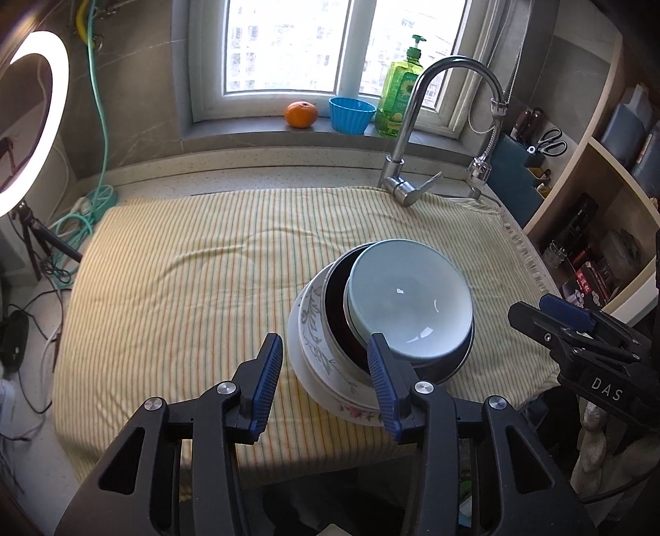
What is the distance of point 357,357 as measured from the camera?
0.576 ft

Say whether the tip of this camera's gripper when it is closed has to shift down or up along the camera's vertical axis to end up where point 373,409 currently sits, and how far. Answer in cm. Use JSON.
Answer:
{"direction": "down", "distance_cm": 8.5}

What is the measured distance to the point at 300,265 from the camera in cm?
34.3

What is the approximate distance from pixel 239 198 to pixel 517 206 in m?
0.672

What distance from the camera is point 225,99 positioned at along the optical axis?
488mm

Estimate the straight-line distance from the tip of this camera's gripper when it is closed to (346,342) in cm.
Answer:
5.6

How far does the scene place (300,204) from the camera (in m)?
0.422

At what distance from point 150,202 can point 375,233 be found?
42.3 cm

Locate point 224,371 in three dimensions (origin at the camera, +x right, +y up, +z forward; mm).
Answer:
(-112, -108, 249)

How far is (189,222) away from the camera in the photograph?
1.206 feet

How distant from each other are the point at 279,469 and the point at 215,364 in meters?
0.137

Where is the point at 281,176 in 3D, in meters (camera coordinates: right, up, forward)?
(-0.098, 0.214, 0.525)

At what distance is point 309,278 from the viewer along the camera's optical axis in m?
0.333

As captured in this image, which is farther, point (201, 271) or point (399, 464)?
point (399, 464)

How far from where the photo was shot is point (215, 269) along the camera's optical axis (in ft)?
1.054

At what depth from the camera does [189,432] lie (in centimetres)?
6.0

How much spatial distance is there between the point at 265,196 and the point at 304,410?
348 mm

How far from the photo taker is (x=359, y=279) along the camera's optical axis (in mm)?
194

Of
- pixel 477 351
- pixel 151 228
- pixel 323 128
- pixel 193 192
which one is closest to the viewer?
pixel 477 351

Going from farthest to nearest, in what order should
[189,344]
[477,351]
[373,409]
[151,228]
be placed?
[151,228] > [477,351] > [189,344] > [373,409]

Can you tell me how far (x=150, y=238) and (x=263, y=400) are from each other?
14.96 inches

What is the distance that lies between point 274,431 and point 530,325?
0.246 m

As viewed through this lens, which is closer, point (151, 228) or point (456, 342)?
point (456, 342)

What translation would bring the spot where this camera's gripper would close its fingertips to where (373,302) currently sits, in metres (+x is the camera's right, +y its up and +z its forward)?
(0.036, 0.013, 0.057)

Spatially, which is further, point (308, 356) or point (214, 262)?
point (214, 262)

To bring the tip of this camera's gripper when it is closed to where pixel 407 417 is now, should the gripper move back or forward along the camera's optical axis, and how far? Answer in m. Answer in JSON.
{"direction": "back", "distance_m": 0.066}

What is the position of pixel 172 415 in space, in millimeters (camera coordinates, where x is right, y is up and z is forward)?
(-50, -46, 62)
